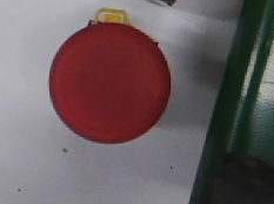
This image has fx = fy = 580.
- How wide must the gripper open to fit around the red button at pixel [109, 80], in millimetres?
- Maybe 38 mm.
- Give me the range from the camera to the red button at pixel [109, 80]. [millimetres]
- Maybe 180 mm.
